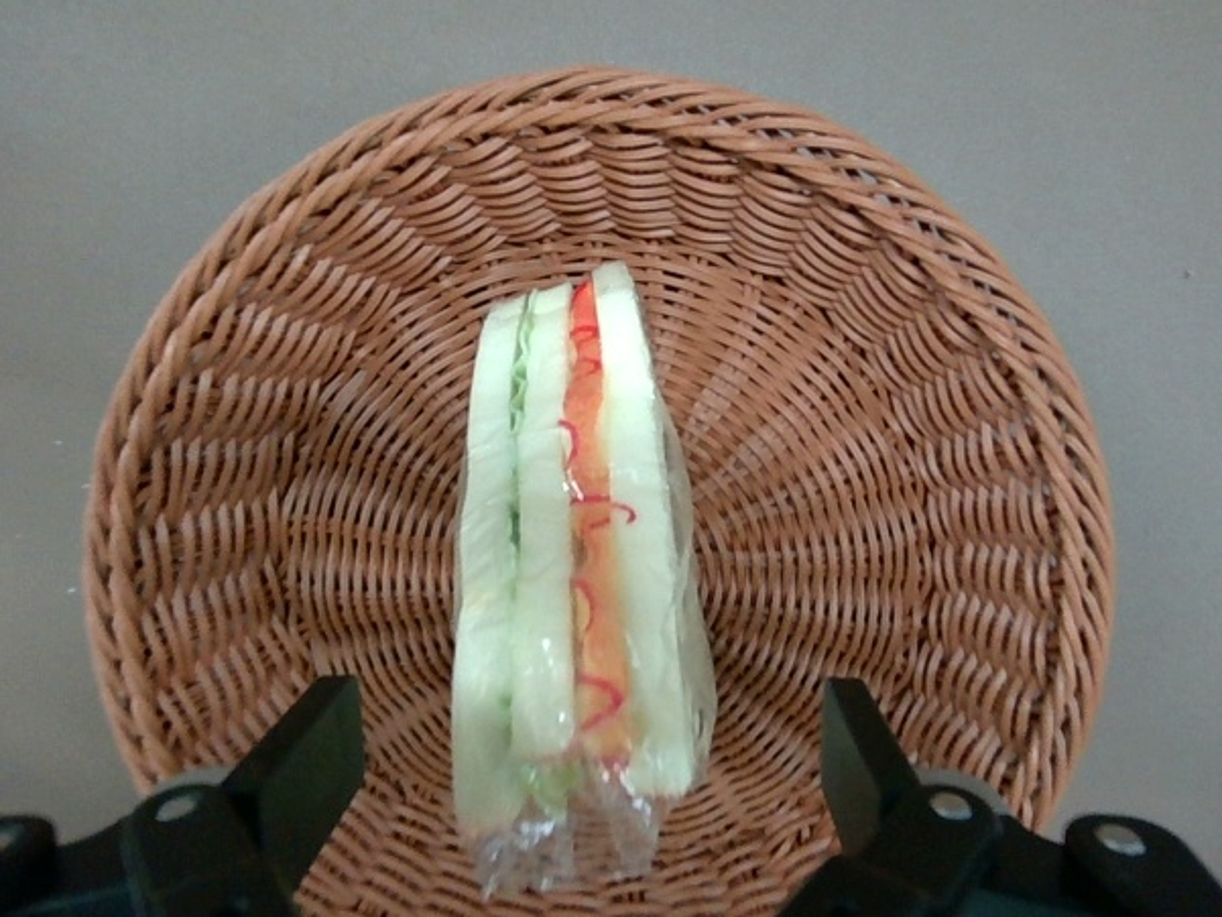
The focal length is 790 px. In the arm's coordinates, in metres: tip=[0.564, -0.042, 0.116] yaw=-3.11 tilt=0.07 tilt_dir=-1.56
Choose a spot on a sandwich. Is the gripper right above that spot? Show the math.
Sandwich: at (580, 554)
Going straight down, the gripper lands at: (597, 692)
Offset right in the image ≈ -0.004 m
Offset up in the image ≈ 0.027 m
Image right, in the arm's axes = (cos(yaw), sin(yaw)) = (cos(-3.11), sin(-3.11)) = (-1.000, -0.032)
Image up, in the arm's axes = (-sin(yaw), cos(yaw)) = (0.032, -1.000)
Move = offset right × image right + offset up × image up = -0.004 × (-1.000, -0.032) + 0.027 × (0.032, -1.000) = (0.005, -0.027) m
Target = tip + move = (0.564, -0.042) + (0.005, -0.027) = (0.569, -0.069) m
Length of the move = √(0.005² + (-0.027)²) = 0.027 m
Lined up (within 0.02 m)? 0.027 ≥ 0.02, so no
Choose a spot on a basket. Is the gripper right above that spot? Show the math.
Basket: at (895, 452)
Going straight down, the gripper lands at: (597, 692)
Offset right in the image ≈ 0.092 m
Offset up in the image ≈ 0.038 m
Image right, in the arm's axes = (cos(yaw), sin(yaw)) = (cos(-3.11), sin(-3.11)) = (-1.000, -0.032)
Image up, in the arm's axes = (-sin(yaw), cos(yaw)) = (0.032, -1.000)
Move = offset right × image right + offset up × image up = 0.092 × (-1.000, -0.032) + 0.038 × (0.032, -1.000) = (-0.091, -0.041) m
Target = tip + move = (0.564, -0.042) + (-0.091, -0.041) = (0.473, -0.083) m
Length of the move = √((-0.091)² + (-0.041)²) = 0.100 m
Lined up (within 0.02 m)? 0.100 ≥ 0.02, so no
